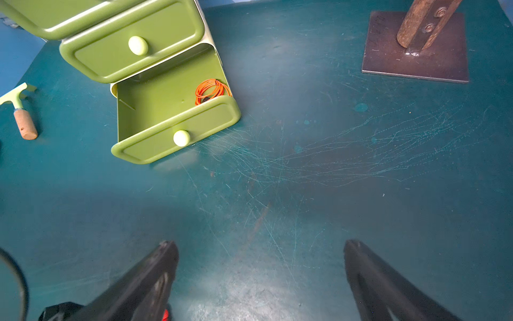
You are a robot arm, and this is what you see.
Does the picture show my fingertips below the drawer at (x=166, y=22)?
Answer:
yes
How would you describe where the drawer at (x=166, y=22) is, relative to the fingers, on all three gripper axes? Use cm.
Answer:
left 13.2, up 12.9 and forward 24.6
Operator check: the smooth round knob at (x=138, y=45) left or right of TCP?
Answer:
left
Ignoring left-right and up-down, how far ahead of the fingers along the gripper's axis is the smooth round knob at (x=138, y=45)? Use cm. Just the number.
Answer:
23.5
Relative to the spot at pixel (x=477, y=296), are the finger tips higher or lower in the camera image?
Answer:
higher
